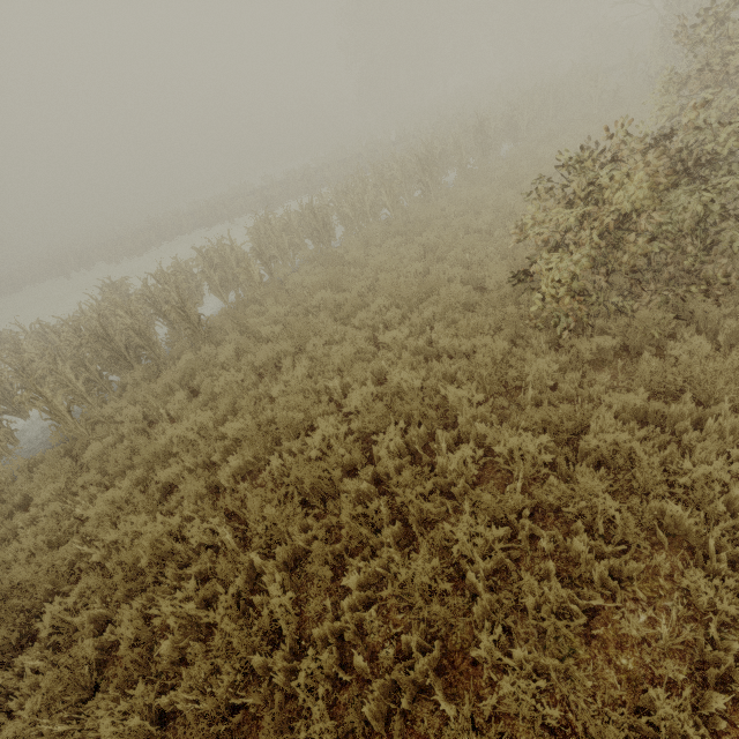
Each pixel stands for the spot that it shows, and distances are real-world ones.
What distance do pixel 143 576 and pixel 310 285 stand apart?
7602 millimetres

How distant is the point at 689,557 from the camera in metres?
3.28

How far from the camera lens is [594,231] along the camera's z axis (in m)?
4.85

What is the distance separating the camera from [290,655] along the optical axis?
355 centimetres

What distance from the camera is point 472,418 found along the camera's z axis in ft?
16.3

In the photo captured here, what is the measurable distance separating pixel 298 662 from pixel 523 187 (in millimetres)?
12349

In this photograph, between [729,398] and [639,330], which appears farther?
[639,330]

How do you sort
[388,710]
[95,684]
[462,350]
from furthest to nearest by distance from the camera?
[462,350], [95,684], [388,710]

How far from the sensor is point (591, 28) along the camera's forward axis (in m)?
25.4

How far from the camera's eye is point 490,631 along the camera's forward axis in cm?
321

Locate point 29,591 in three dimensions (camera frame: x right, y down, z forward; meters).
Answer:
(-4.62, 3.02, 5.02)

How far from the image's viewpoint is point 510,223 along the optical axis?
9.10m

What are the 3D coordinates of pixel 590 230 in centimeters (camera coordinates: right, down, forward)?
(301, -189, 503)

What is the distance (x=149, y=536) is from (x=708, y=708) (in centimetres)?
546

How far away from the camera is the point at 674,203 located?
4746 millimetres

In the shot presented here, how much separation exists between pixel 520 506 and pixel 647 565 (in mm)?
1122

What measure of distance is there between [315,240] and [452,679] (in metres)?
13.7

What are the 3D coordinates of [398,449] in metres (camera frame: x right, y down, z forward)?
(0.40, 1.08, 4.98)

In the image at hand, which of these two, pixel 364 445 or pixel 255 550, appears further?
pixel 364 445

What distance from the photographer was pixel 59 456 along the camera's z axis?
7637 mm

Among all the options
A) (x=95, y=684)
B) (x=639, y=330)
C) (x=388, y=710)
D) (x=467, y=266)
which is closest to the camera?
(x=388, y=710)

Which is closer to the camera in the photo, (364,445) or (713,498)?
(713,498)
